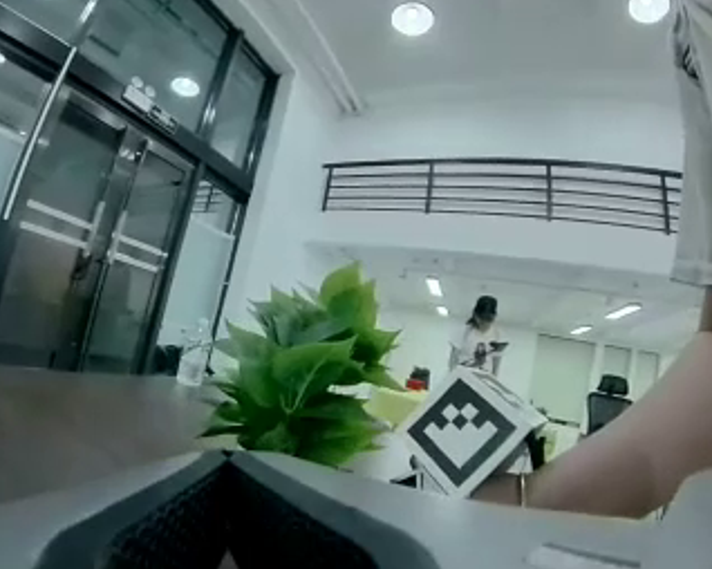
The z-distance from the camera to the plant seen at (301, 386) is 286 millimetres.
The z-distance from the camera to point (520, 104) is 4536 millimetres.
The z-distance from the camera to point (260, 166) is 3956 millimetres.
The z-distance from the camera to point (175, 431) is 493 millimetres.
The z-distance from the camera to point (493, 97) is 4675 millimetres.
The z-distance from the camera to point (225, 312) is 3669 millimetres.
